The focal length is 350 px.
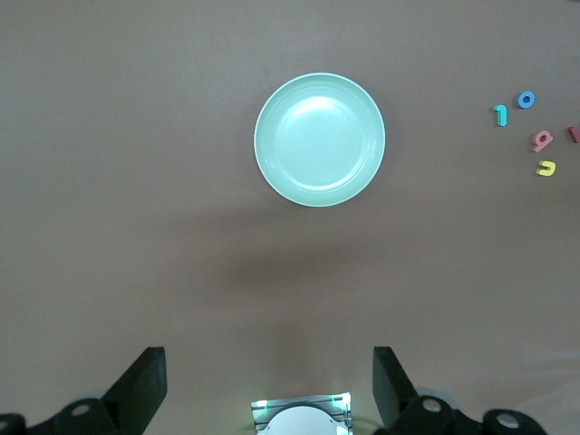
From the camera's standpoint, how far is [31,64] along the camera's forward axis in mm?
505

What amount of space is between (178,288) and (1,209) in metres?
0.307

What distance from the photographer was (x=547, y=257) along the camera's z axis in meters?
0.619

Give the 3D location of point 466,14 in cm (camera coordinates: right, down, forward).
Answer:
(25.4, -30.3, 50.9)

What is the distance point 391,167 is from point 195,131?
0.314 metres

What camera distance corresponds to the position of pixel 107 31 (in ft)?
1.631

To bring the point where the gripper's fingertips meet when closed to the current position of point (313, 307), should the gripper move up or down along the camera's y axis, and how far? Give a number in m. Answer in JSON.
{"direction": "down", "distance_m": 0.091}

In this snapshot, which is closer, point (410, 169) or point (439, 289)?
point (410, 169)

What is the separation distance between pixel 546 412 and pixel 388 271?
1.552 ft

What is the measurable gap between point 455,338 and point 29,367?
31.07 inches

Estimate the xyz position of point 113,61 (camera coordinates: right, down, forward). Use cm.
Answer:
(-26.1, -23.4, 50.8)

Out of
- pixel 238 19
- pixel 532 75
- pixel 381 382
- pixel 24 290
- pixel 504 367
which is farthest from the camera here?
pixel 504 367

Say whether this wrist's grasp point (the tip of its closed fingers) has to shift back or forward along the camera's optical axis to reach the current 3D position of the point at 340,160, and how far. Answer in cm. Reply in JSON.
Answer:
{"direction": "forward", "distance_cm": 38.9}

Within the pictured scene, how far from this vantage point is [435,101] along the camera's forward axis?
1.774ft

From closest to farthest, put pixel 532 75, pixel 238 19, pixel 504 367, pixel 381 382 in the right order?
1. pixel 381 382
2. pixel 238 19
3. pixel 532 75
4. pixel 504 367

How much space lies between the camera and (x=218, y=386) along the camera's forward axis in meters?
0.665

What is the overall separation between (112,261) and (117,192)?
12.0cm

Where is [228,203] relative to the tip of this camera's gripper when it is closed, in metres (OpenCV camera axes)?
(-0.094, -0.091, 0.407)

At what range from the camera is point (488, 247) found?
610 mm

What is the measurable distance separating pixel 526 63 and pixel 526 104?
6.0 centimetres

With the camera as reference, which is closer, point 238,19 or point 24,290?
point 238,19

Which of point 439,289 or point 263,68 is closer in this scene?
point 263,68

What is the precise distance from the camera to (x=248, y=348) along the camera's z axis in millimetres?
644

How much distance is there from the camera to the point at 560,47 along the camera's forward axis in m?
0.527

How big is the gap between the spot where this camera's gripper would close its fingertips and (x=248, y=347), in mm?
514

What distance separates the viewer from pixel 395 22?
509mm

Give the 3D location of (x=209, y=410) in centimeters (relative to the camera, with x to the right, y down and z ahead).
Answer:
(-16.2, 36.9, 68.0)
